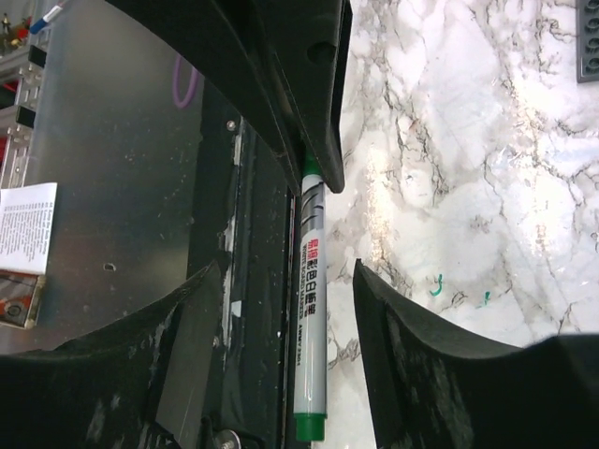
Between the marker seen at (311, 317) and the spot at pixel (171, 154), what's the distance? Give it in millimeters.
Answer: 396 mm
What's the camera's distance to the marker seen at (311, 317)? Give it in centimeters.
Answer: 12.4 cm
